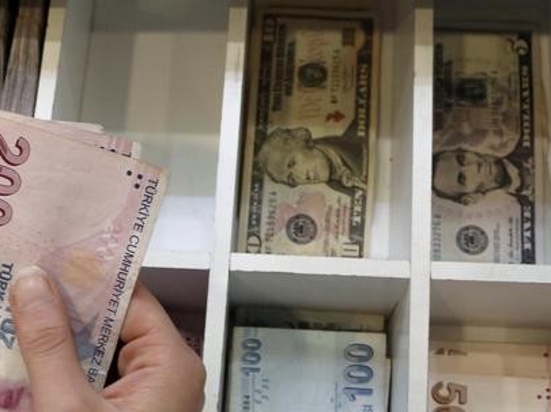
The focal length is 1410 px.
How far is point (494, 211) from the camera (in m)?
0.69
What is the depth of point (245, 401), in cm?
64.7
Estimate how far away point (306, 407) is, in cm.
64.6
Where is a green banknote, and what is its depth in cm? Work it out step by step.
Position in the image: (309, 133)
Edges: (304, 253), (314, 14)
Apparent size = sqrt((314 - 304)^2 + (253 - 14)^2) = 239 px
Actual size: about 12.0 cm
Distance = focal length * actual size / apparent size = 1410 * 12.0 / 239 = 70.8 cm
